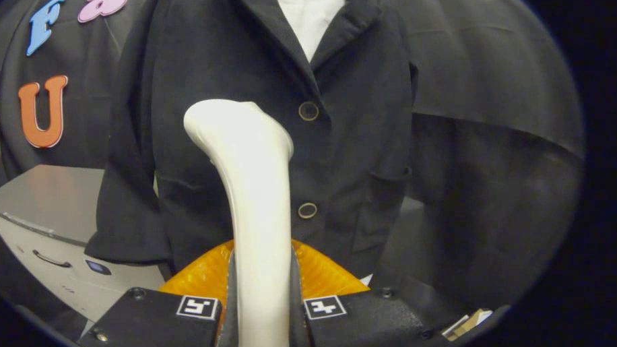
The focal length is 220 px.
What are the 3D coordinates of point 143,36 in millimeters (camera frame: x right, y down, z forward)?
(-190, -188, 148)

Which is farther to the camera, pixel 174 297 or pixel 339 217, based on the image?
pixel 339 217

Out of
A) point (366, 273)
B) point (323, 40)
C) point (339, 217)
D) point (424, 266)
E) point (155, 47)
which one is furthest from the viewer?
point (424, 266)

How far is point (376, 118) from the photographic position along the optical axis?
0.877ft

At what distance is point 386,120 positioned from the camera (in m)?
0.273

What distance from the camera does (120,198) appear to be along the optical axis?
21.0 centimetres

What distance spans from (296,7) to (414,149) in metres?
0.803

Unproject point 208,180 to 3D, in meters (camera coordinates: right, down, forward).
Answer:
(-0.101, 0.010, 0.205)

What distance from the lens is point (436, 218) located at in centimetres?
75.3

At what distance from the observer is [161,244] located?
0.706 ft

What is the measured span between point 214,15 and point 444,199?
0.912 m

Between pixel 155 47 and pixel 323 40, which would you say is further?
pixel 323 40

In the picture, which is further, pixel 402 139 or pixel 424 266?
pixel 424 266

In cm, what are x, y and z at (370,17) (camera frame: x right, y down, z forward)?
(10.4, -24.3, 21.9)

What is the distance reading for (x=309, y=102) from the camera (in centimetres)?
21.1

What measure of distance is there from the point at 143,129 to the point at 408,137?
35.7 cm

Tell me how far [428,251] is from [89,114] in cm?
139.6

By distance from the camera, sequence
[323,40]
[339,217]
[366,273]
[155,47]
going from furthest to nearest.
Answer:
[366,273] → [339,217] → [323,40] → [155,47]

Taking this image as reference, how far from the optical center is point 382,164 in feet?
0.941

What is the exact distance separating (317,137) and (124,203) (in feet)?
0.887

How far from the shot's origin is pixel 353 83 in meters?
0.246

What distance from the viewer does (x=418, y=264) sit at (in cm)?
79.8

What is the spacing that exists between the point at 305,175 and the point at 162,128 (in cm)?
16.0
